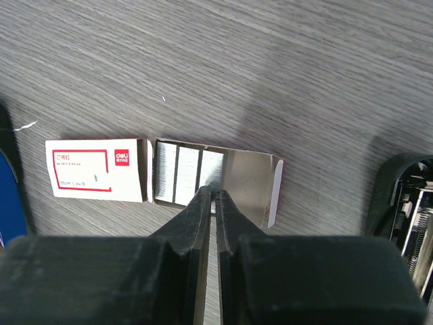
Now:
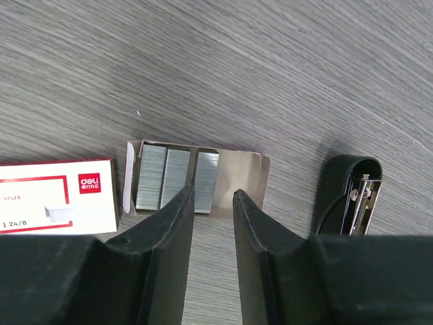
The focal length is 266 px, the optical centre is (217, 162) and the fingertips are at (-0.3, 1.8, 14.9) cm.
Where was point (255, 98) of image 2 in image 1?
[280, 80]
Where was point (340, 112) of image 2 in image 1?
[411, 93]
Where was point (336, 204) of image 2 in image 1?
[386, 219]
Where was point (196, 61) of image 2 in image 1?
[214, 44]
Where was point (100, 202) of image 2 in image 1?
[129, 174]
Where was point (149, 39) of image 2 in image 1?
[171, 29]
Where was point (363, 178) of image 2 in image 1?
[426, 187]
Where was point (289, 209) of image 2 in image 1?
[328, 216]
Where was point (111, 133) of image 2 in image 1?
[143, 116]
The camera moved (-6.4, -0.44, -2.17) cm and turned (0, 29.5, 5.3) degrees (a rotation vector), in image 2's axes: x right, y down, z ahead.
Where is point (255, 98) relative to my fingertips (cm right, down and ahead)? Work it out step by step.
In image 1: (280, 80)
Lens distortion: small
With the camera's turn undone = (280, 80) rotated by (0, -29.5, -5.3) degrees = (132, 79)
Shift in x = 132 - 255 = -123 px
Pixels from centre = 132 - 217 = -85 px
Depth = (focal length · move right - pixels from centre · move ahead) / shift = (266 · (-6.4) - (-85) · (-2.17)) / (-123) = (-1702.4 - 184.45) / (-123) = -1886.85 / (-123) = 15.3 cm
Right of the camera = (x - centre x) · depth / focal length = (255 - 217) · 15.3 / 266 = 2.2 cm
Down from the camera = (y - centre y) · depth / focal length = (98 - 162) · 15.3 / 266 = -3.7 cm
Offset = (right, down, depth) - fingertips = (2.2, -3.7, 15.3) - (-0.3, 1.8, 14.9) = (2.5, -5.5, 0.4) cm
Would closing now pinch that exact spot? no
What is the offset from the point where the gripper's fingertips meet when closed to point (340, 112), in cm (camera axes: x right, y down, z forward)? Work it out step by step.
In image 1: (411, 93)
Lens distortion: small
With the camera's turn undone = (411, 93) rotated by (0, -29.5, -5.3) degrees = (242, 97)
Shift in x = 242 - 340 = -98 px
Pixels from centre = 242 - 217 = 25 px
Depth = (focal length · move right - pixels from centre · move ahead) / shift = (266 · (-6.4) - 25 · (-2.17)) / (-98) = (-1702.4 - (-54.25)) / (-98) = -1648.15 / (-98) = 16.8 cm
Right of the camera = (x - centre x) · depth / focal length = (340 - 217) · 16.8 / 266 = 7.8 cm
Down from the camera = (y - centre y) · depth / focal length = (112 - 162) · 16.8 / 266 = -3.2 cm
Offset = (right, down, depth) - fingertips = (7.8, -3.2, 16.8) - (-0.3, 1.8, 14.9) = (8.1, -5.0, 1.9) cm
Would closing now pinch that exact spot? no
